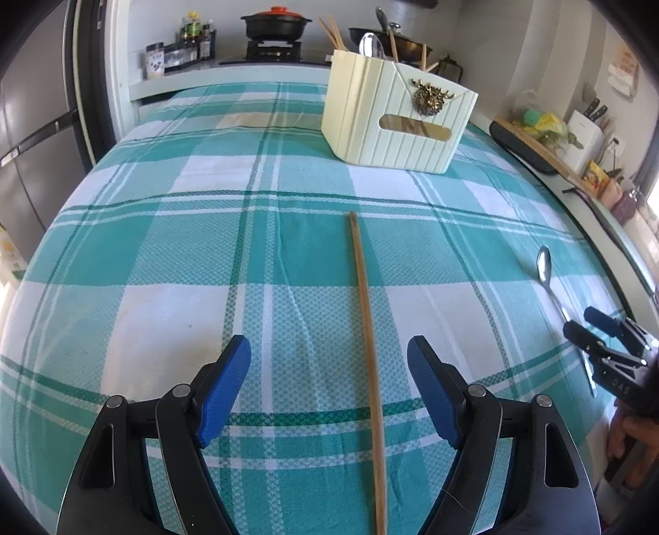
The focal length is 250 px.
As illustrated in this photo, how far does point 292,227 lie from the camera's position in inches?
7.33

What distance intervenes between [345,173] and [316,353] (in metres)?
0.190

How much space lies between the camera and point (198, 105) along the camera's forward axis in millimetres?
374

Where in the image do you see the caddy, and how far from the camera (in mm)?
(396, 123), 229 mm

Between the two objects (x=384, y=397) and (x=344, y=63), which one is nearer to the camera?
(x=384, y=397)

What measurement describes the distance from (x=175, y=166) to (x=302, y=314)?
22.0 centimetres

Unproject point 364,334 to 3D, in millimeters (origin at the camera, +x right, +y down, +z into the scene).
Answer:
(21, 35, 140)

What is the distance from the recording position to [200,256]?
0.157m

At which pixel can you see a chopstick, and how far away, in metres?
[367, 329], 0.141 metres

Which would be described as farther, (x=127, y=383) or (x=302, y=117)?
(x=302, y=117)

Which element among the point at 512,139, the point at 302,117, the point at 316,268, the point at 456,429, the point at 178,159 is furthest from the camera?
the point at 512,139

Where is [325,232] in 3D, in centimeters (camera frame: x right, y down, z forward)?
(-0.1, -3.0, 18.9)

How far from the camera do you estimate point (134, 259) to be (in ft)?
0.475

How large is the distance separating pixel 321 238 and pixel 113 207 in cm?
20.5

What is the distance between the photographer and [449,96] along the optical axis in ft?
0.665

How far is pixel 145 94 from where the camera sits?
0.421 m

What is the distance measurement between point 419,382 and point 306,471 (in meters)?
0.066

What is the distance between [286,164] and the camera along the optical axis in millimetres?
243

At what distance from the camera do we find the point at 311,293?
15.3cm
